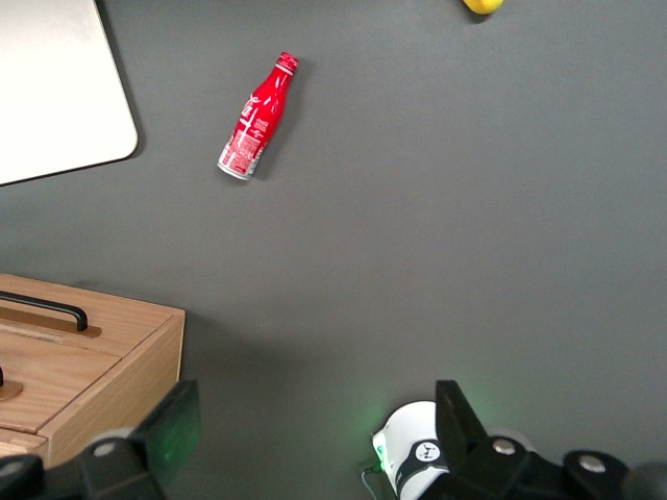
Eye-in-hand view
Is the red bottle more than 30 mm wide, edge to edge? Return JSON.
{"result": true}

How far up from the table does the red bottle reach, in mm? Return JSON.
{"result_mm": 59}

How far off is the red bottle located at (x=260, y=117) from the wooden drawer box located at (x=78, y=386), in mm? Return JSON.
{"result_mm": 407}

